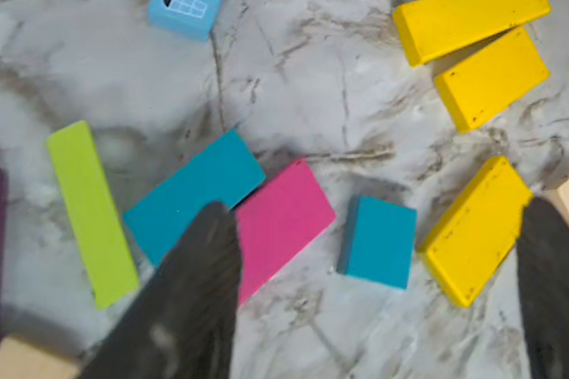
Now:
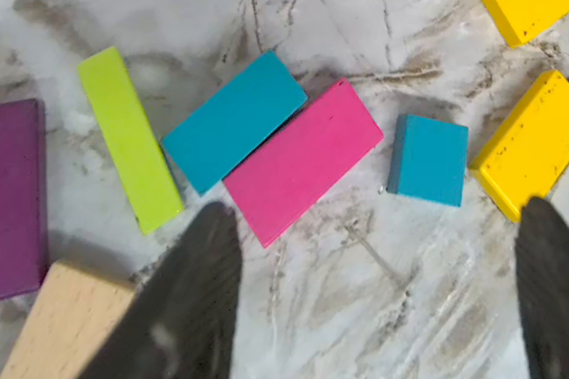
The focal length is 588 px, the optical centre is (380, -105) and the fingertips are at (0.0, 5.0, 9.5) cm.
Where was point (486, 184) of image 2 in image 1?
[432, 267]
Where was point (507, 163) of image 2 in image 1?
[452, 246]
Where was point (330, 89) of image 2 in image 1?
[288, 168]
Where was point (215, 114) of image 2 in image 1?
[176, 189]
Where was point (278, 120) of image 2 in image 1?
[236, 197]
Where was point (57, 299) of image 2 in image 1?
[5, 374]
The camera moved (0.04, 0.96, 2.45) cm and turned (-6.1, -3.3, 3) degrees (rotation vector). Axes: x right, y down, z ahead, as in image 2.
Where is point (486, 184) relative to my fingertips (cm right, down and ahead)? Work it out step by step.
In image 1: (432, 267)
Lens distortion: small
Corrected for the turn = (432, 267) rotated by (6.1, 3.3, -3) degrees = (479, 183)
Shift in x = 479 - 486 = -7 px, too small to triangulate
Depth: about 25.3 cm
Right of the camera: about 4.6 cm
Down from the camera: about 11.6 cm
Offset = (right, down, depth) - fingertips = (4.6, 11.6, 25.3) - (0.0, 5.0, 9.5) = (4.6, 6.6, 15.8) cm
Is that point where the fingertips would close? no
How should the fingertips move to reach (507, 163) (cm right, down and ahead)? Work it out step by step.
In image 1: (452, 246)
Lens distortion: small
Corrected for the turn = (452, 246) rotated by (6.1, 3.3, -3) degrees = (498, 164)
Shift in x = 498 - 507 = -9 px, too small to triangulate
Depth: about 25.3 cm
Right of the camera: about 5.5 cm
Down from the camera: about 10.8 cm
Offset = (right, down, depth) - fingertips = (5.5, 10.8, 25.3) - (0.0, 5.0, 9.5) = (5.5, 5.8, 15.8) cm
Is that point where the fingertips would close? no
